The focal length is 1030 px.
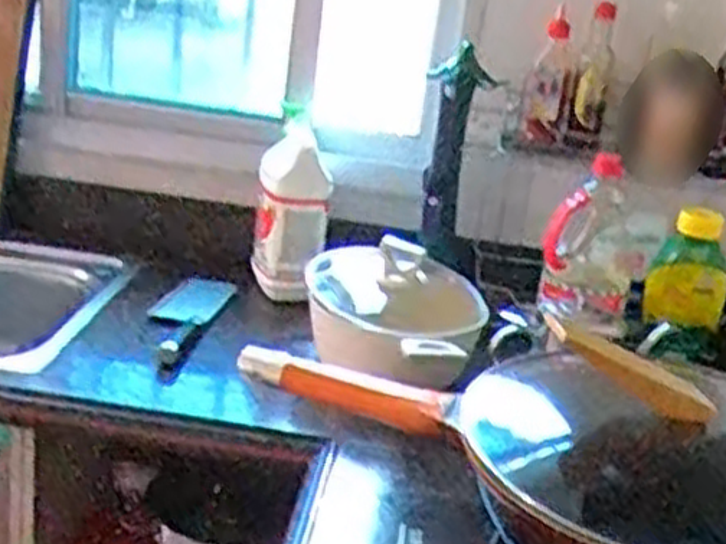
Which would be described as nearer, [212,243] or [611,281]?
[611,281]

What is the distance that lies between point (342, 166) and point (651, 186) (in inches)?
16.32

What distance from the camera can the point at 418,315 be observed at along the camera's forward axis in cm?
125.9

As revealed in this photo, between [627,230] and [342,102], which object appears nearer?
[627,230]

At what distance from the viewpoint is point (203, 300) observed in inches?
54.02

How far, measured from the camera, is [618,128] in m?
1.351

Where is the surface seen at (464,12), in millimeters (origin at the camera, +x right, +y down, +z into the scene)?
(135, -345, 1373)

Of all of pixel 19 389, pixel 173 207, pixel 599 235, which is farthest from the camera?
pixel 173 207

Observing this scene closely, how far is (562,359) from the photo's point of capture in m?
0.973

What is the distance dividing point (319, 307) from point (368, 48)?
0.471m

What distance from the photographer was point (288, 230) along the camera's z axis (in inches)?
56.18

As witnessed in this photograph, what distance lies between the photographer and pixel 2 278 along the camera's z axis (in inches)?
58.60

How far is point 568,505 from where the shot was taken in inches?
31.55

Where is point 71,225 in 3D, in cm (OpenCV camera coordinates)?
(-49.7, -8.0, 176.1)

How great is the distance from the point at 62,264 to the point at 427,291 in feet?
1.843

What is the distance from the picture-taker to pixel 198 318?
136.7 centimetres

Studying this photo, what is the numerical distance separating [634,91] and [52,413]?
0.808 meters

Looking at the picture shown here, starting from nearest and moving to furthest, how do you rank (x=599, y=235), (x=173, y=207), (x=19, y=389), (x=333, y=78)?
1. (x=19, y=389)
2. (x=599, y=235)
3. (x=333, y=78)
4. (x=173, y=207)

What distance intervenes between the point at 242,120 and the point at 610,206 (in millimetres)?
725

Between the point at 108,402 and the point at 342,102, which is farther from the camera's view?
the point at 342,102

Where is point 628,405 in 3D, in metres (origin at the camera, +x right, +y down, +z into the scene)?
(0.204, 0.102, 0.794)

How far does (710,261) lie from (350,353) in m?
0.449

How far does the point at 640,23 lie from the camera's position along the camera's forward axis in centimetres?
135.6
